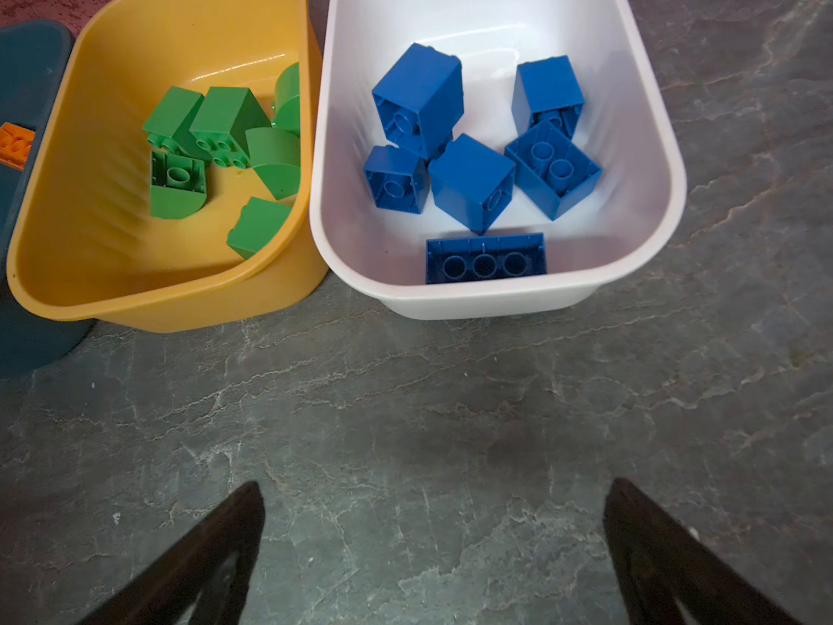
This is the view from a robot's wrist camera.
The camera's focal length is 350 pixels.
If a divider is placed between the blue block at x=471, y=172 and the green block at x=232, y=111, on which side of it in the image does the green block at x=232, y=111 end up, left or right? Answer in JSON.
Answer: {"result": "left"}
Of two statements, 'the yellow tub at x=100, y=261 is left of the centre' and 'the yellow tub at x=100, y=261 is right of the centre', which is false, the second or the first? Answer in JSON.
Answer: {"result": "the second"}
